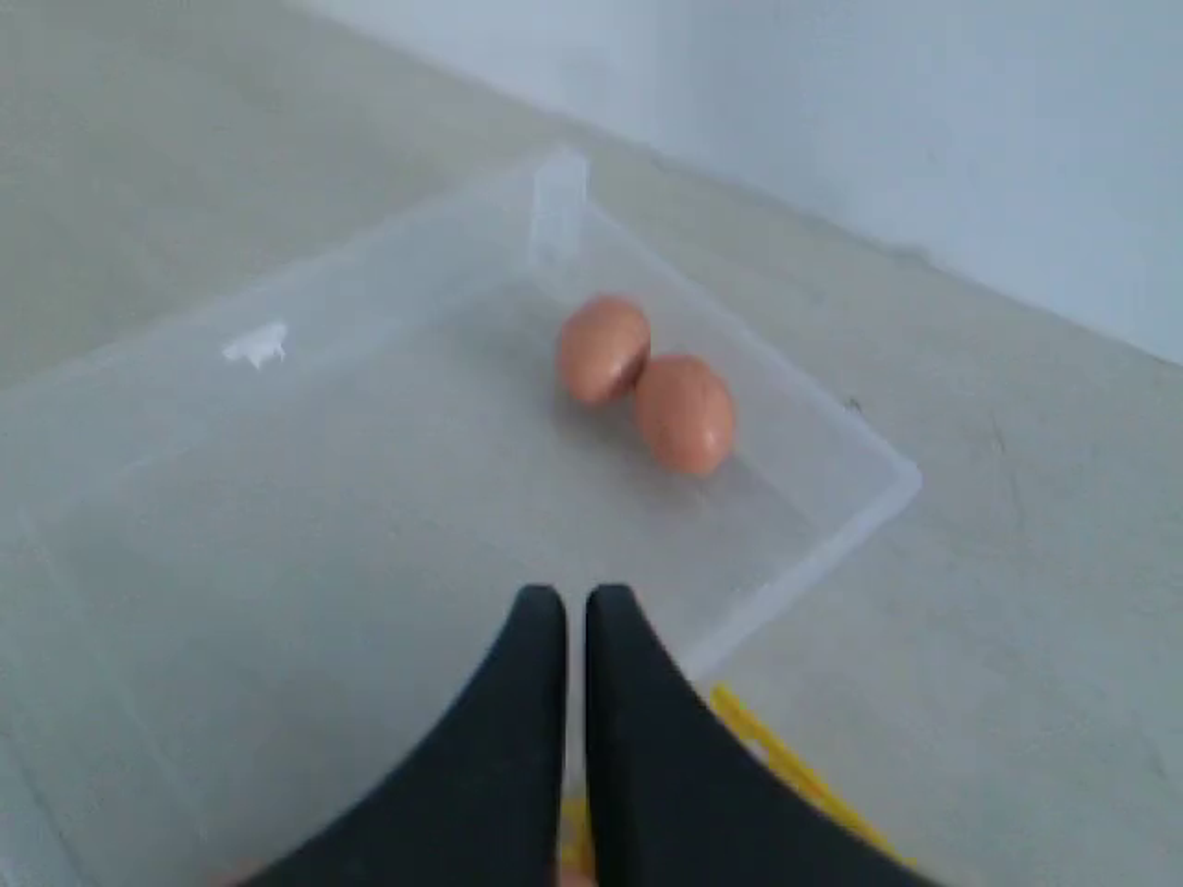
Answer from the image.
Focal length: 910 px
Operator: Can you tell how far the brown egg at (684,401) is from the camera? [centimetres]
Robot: I'd say 36.8 centimetres.
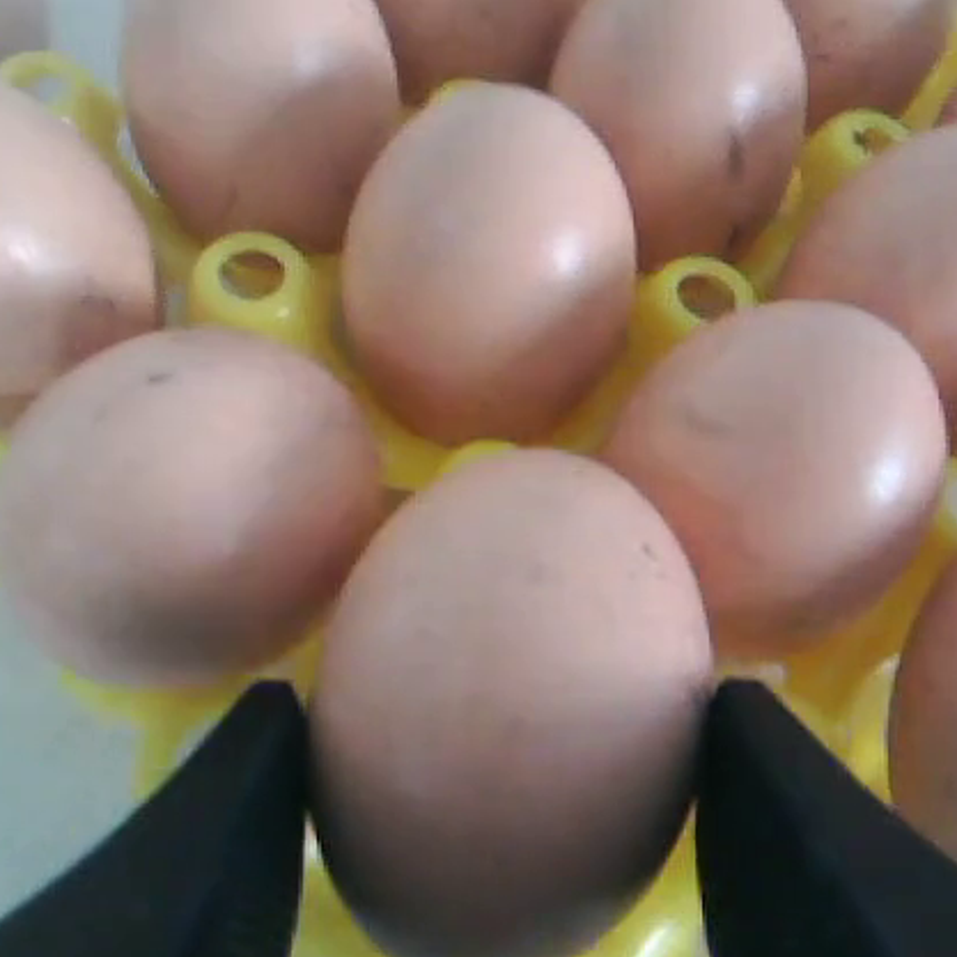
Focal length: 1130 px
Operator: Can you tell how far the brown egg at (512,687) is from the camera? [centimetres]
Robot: I'd say 9.8 centimetres.
